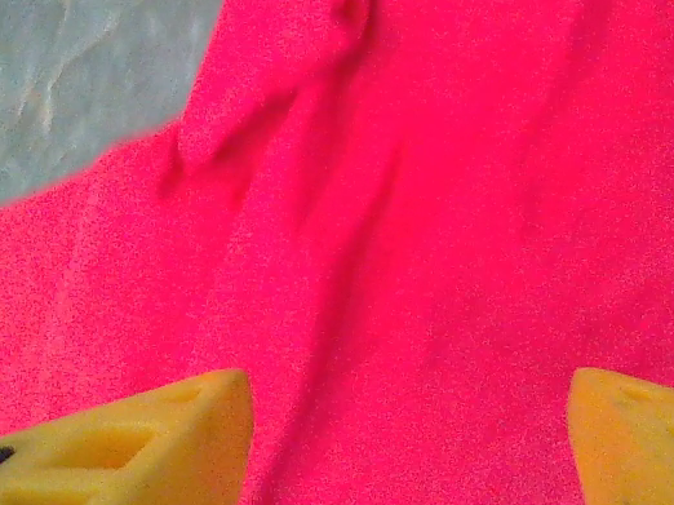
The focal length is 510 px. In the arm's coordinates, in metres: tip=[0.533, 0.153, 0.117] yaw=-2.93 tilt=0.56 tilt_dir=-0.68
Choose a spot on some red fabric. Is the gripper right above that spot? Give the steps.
Red fabric: at (490, 149)
Going straight down, the gripper lands at: (506, 294)
Error right in the picture: about -0.006 m
Error up in the picture: about 0.051 m
Picture right, in the arm's axes = (cos(yaw), sin(yaw)) = (cos(-2.93), sin(-2.93)) = (-0.978, -0.210)
Picture up, in the arm's axes = (-sin(yaw), cos(yaw)) = (0.210, -0.978)
Move = error right * picture right + error up * picture up = -0.006 * (-0.978, -0.210) + 0.051 * (0.210, -0.978) = (0.017, -0.049) m
Target = tip + move = (0.533, 0.153) + (0.017, -0.049) = (0.550, 0.104) m
Distance to move = sqrt(0.017^2 + (-0.049)^2) = 0.052 m
Lined up (within 0.02 m)? 0.052 >= 0.02, so no
